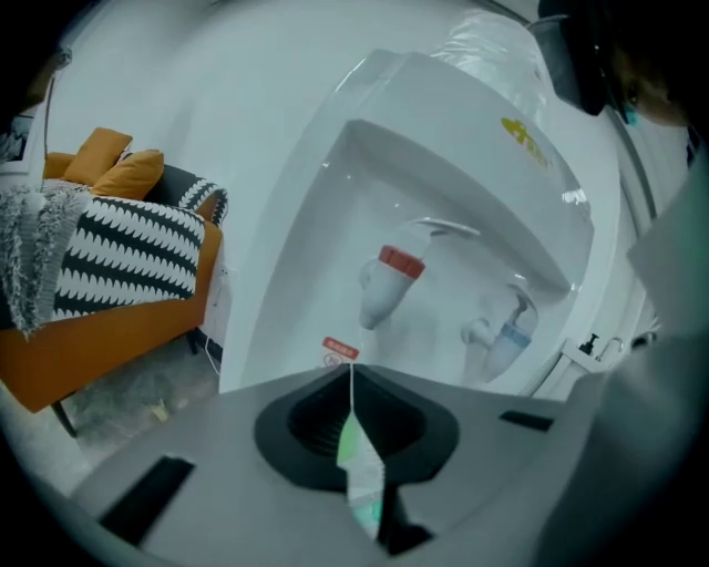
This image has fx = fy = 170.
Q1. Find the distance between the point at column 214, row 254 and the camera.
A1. 0.437m from the camera.

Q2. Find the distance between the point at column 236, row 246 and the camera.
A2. 0.441m from the camera.

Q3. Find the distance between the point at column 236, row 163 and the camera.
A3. 0.396m from the camera.

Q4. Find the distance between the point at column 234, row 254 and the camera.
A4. 0.445m from the camera.

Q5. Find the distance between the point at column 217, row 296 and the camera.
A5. 0.476m from the camera.

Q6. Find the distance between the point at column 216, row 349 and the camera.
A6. 0.519m from the camera.

